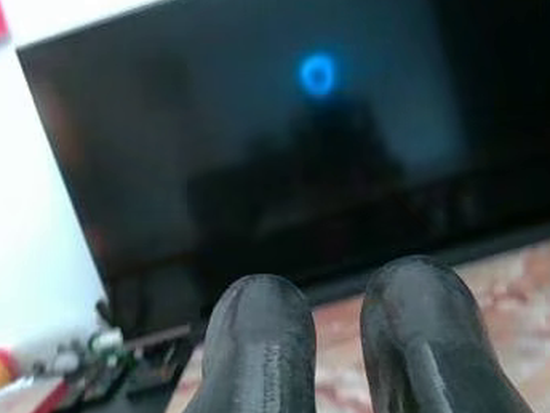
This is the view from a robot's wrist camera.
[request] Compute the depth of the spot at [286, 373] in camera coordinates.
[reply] Approximately 7.3 cm
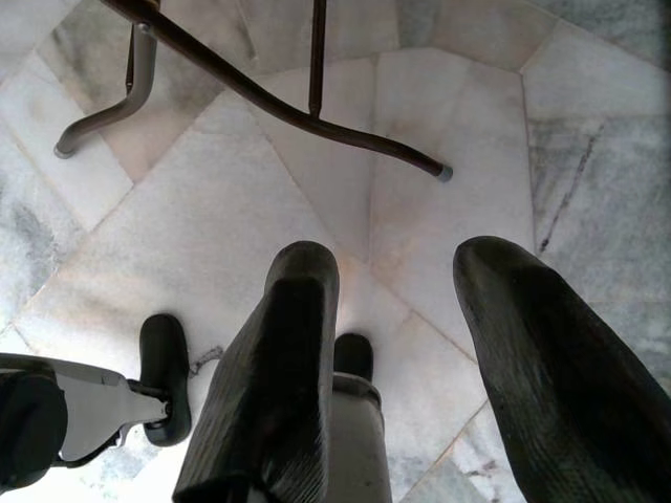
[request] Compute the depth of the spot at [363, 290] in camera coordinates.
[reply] Approximately 63.9 cm
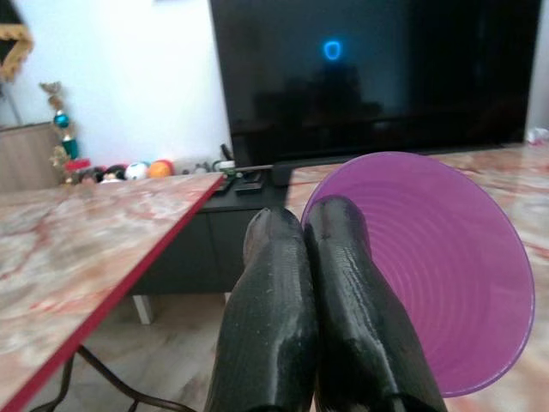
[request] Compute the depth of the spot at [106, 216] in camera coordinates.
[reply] Approximately 67.8 cm
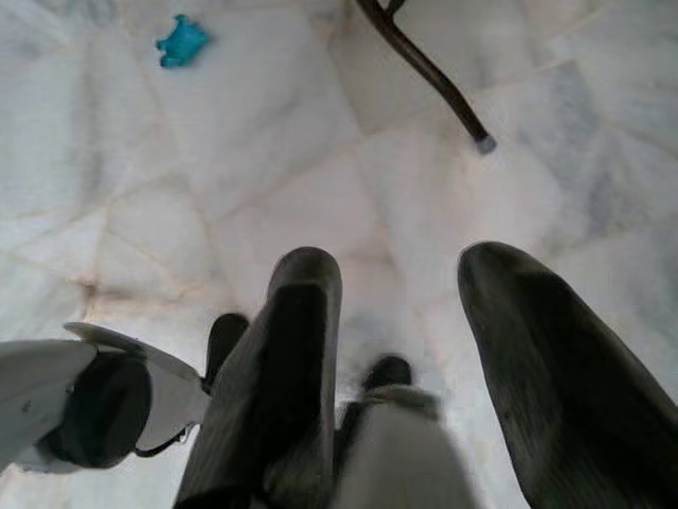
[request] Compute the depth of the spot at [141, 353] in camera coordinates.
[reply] Approximately 34.3 cm
